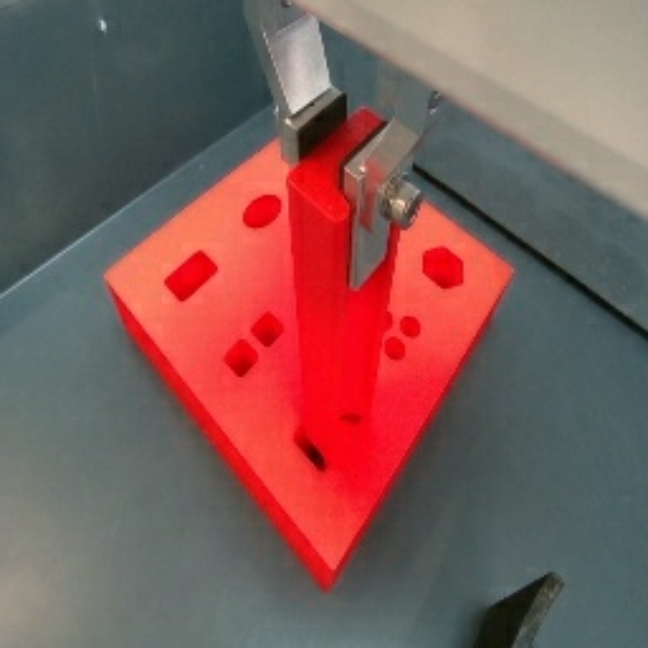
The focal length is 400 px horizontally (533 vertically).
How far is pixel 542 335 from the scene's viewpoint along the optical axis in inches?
13.73

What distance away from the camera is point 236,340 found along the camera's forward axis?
0.887 feet

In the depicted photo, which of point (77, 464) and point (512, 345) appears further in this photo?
point (512, 345)

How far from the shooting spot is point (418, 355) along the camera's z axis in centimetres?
27.2

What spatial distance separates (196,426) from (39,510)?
4.20 inches

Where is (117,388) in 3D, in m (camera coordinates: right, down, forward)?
(-0.154, 0.038, 0.304)

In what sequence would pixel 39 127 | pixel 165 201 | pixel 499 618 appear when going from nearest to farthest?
pixel 499 618 < pixel 39 127 < pixel 165 201

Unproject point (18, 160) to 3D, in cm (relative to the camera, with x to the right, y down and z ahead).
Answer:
(-24.5, -10.1, 32.1)

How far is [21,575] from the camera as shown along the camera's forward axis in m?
0.24

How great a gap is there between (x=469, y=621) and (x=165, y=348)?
0.770 feet

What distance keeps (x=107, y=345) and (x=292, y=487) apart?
7.59 inches

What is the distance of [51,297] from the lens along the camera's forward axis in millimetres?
341

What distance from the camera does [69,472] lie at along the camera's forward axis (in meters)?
0.27

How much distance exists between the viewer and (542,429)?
1.007 feet

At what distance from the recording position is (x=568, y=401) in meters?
0.32

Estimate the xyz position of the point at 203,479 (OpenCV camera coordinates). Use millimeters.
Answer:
(-79, 82, 276)

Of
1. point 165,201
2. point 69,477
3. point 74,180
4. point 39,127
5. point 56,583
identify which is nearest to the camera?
point 56,583

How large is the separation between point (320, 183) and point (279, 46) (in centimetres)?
3.2

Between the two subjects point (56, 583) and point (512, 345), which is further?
point (512, 345)

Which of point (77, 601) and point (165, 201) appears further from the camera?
point (165, 201)

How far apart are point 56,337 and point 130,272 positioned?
8.8cm

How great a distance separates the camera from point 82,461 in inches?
10.89

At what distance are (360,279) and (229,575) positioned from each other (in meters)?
0.18
